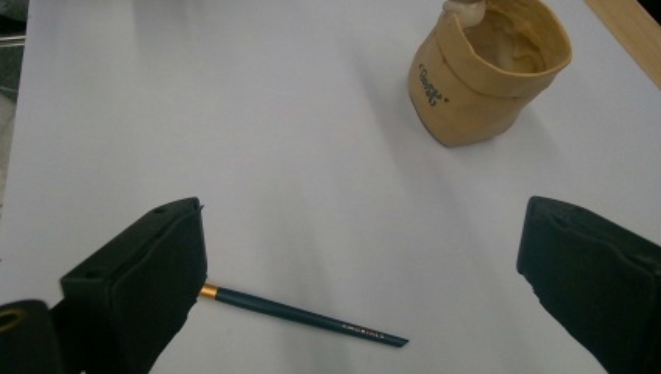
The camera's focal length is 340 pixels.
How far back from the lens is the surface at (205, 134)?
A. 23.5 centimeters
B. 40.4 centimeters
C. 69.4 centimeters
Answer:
A.
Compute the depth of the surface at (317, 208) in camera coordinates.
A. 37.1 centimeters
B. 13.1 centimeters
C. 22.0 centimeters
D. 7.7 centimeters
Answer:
C.
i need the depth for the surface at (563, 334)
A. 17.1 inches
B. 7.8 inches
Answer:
B.
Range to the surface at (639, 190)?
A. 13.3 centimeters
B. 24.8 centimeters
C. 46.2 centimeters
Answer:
B.
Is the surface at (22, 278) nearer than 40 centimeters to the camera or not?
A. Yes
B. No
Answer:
A.
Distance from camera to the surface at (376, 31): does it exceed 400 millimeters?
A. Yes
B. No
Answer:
B.
